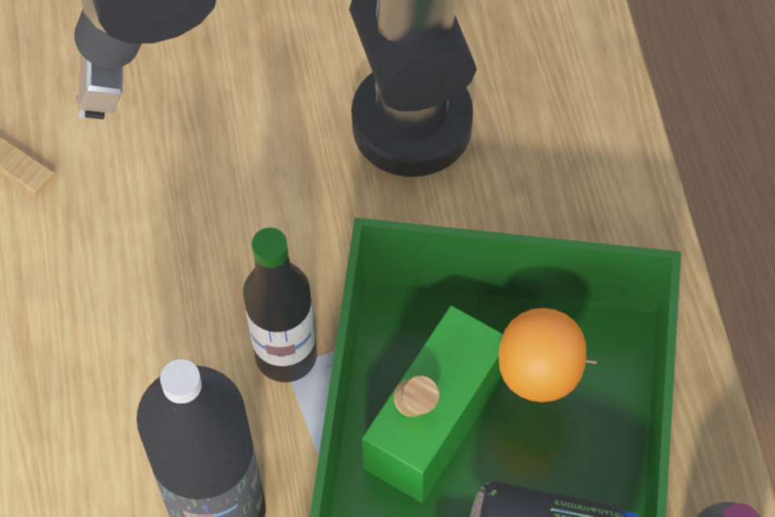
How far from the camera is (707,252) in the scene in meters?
2.682

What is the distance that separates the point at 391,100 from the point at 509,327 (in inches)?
9.72

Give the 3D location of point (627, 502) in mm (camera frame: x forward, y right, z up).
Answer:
(1661, 220, -224)

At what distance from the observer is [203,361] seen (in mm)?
1733

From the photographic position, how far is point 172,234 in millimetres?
1795

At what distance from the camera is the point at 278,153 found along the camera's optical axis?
183.6cm

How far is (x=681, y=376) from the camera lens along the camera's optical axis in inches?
67.75

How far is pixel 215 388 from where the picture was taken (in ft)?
4.684

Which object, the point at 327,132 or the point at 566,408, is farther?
the point at 327,132

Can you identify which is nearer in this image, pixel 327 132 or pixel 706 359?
pixel 706 359

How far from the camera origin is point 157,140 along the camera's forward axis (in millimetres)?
1844

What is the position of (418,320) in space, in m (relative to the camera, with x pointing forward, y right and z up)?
(1.747, 0.030, -0.060)

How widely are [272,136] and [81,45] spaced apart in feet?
1.233

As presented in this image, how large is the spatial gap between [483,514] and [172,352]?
389 millimetres

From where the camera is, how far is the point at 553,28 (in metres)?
1.900

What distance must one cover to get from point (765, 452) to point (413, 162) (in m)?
0.973

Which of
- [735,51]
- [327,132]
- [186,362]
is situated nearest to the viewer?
[186,362]
